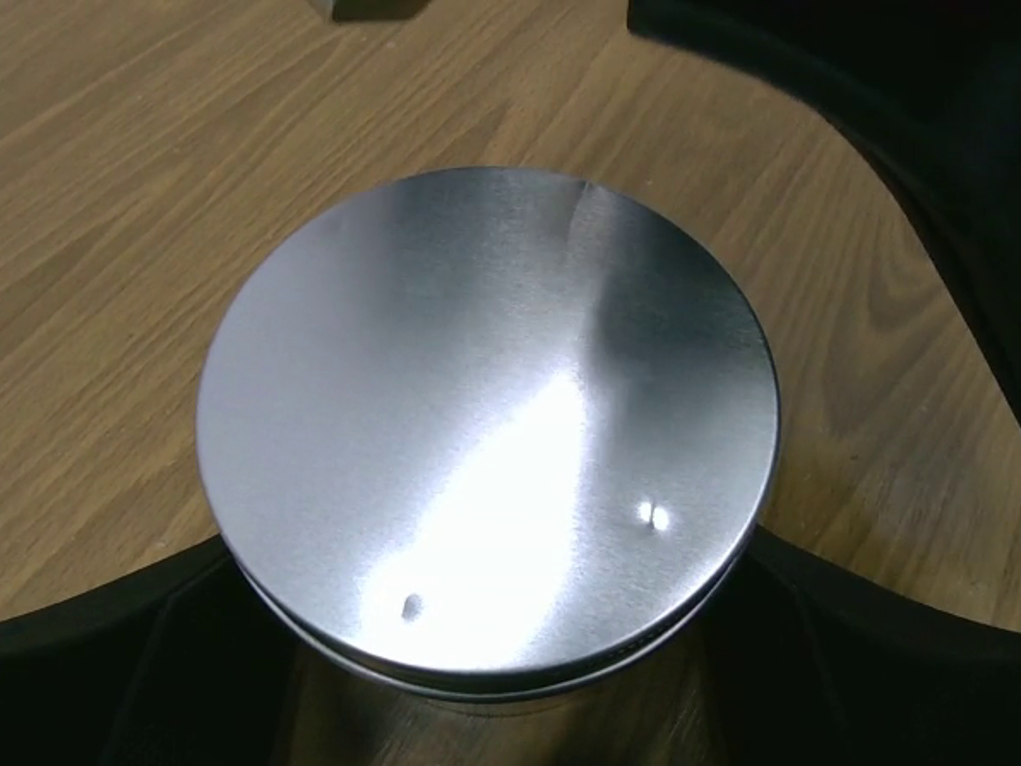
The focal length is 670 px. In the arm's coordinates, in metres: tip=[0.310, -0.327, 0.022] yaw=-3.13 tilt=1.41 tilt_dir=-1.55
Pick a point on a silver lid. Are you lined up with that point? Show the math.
Silver lid: pixel (487, 406)
Where the gripper would land if lowered straight down: (499, 503)
Error right in the image ≈ 0.003 m
Error up in the image ≈ -0.012 m (measured parallel to the ground, though from here the point appears above the landing spot)
Image right, in the arm's axes = (cos(yaw), sin(yaw)) = (cos(-3.13), sin(-3.13)) = (-1.000, -0.012)
Image up, in the arm's axes = (-sin(yaw), cos(yaw)) = (0.012, -1.000)
Move = error right * image right + error up * image up = 0.003 * (-1.000, -0.012) + (-0.012) * (0.012, -1.000) = (-0.003, 0.012) m
Goal = tip + move = (0.310, -0.327) + (-0.003, 0.012) = (0.307, -0.315) m
Distance to move = sqrt((-0.003)^2 + 0.012^2) = 0.012 m
Lined up (within 0.02 m)? 0.012 < 0.02, so yes
